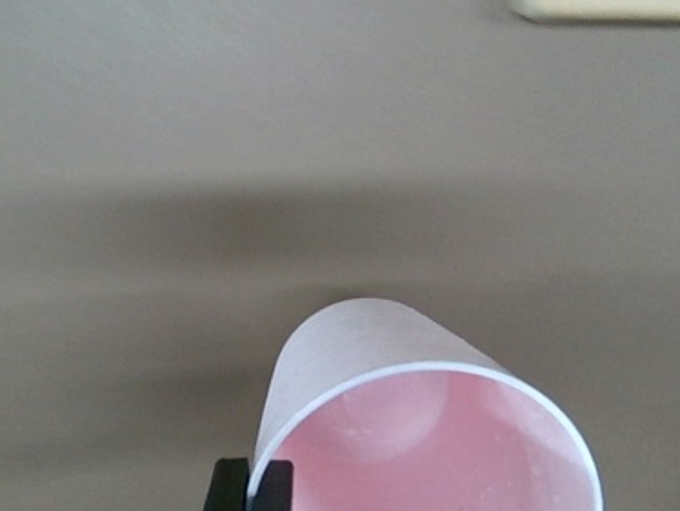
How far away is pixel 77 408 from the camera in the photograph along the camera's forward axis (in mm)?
278

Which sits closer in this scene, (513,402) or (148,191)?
(513,402)

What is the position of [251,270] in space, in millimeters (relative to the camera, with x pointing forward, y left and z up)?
(277, 35, -6)

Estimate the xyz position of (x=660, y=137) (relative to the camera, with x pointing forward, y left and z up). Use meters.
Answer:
(0.292, -0.130, 0.048)

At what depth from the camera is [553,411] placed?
5.75 inches

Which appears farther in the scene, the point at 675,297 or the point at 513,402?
the point at 675,297

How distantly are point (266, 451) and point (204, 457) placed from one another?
0.157m

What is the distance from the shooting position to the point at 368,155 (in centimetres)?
27.5

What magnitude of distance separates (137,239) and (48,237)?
0.034 m

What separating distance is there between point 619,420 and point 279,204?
0.178 metres

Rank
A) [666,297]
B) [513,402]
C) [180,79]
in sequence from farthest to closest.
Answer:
[666,297]
[180,79]
[513,402]

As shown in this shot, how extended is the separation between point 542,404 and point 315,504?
0.276 ft

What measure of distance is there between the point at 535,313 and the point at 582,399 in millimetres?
46

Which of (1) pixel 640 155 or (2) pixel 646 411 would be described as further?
(2) pixel 646 411

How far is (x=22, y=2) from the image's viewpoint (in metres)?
0.243

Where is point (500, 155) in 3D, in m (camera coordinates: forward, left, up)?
(0.283, -0.063, 0.040)

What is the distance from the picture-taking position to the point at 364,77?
268 mm

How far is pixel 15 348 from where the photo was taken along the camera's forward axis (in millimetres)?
269

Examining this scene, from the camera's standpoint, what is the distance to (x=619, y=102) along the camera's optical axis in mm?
286

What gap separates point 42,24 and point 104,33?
0.022 meters

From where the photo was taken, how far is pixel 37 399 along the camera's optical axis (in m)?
0.274

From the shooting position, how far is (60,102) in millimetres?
252

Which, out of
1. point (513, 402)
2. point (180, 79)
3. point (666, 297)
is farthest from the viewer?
point (666, 297)
